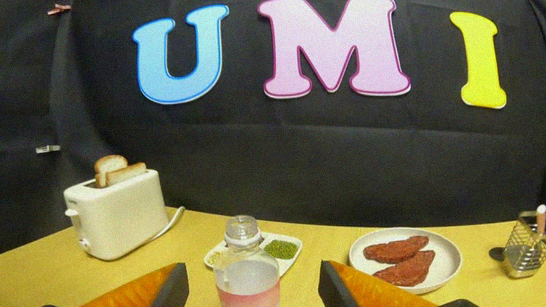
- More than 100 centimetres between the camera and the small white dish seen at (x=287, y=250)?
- no
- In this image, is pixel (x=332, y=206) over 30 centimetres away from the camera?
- yes
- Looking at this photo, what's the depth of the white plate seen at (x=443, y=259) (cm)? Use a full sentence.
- The distance between the camera and the white plate seen at (x=443, y=259) comes out to 35.1 centimetres.
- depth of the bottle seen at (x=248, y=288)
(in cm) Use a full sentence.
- The estimated depth of the bottle seen at (x=248, y=288) from the camera is 16.9 centimetres.
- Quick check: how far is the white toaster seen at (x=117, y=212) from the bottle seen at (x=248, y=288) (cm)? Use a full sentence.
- The distance separating the white toaster seen at (x=117, y=212) and the bottle seen at (x=248, y=288) is roughly 37.6 centimetres.
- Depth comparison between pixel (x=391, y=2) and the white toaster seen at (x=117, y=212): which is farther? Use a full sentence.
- Of pixel (x=391, y=2) and the white toaster seen at (x=117, y=212), the camera is farther from pixel (x=391, y=2).
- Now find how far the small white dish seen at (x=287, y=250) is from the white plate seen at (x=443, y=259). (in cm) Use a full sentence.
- The distance separating the white plate seen at (x=443, y=259) and the small white dish seen at (x=287, y=250) is roughly 28.8 centimetres.
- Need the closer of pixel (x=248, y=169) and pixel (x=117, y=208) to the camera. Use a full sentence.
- Between pixel (x=117, y=208) and pixel (x=248, y=169), the nearer to the camera turns out to be pixel (x=117, y=208).
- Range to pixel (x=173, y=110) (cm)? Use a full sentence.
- Seen from the camera, pixel (x=173, y=110) lies at a depth of 68.8 centimetres.
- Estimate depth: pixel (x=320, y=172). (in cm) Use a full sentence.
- The camera is separated from pixel (x=320, y=172) by 61.7 centimetres.
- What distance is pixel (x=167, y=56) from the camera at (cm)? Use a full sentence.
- The depth at pixel (x=167, y=56) is 66.9 centimetres.
